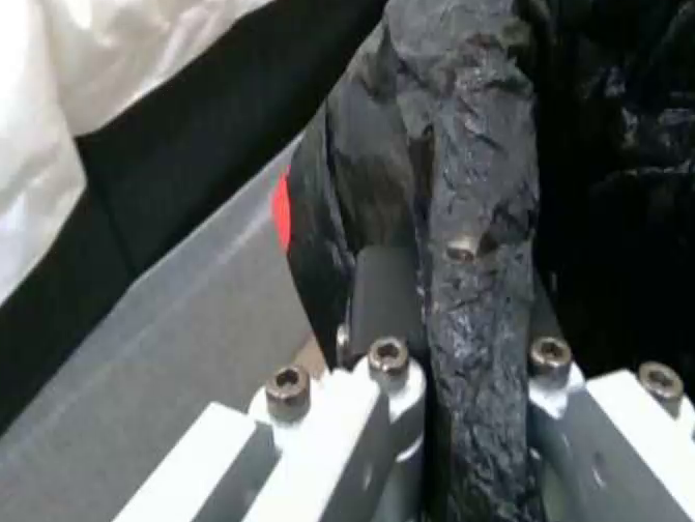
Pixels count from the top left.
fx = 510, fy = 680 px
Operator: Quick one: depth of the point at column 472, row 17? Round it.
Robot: 11 cm.
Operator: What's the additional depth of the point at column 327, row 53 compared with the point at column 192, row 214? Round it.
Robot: The point at column 327, row 53 sits 11 cm further back.
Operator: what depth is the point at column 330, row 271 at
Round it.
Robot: Looks like 15 cm.
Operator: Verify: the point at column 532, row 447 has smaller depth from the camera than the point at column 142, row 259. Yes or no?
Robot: yes
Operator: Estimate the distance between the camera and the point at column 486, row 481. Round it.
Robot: The depth is 9 cm.
